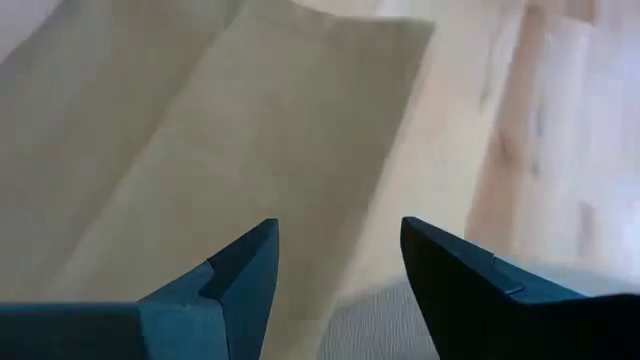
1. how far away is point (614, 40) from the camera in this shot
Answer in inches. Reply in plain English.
Point (614, 40) has a depth from the camera of 8.5 in.
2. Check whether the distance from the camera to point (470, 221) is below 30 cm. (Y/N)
Y
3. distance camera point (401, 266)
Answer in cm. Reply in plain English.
From the viewpoint of this photo, point (401, 266) is 15.5 cm away.
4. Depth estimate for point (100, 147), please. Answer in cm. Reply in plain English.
From the viewpoint of this photo, point (100, 147) is 17.4 cm away.
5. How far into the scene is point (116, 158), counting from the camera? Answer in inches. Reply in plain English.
In camera coordinates, point (116, 158) has a depth of 6.8 in.
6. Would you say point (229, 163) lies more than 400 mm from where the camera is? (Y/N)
N
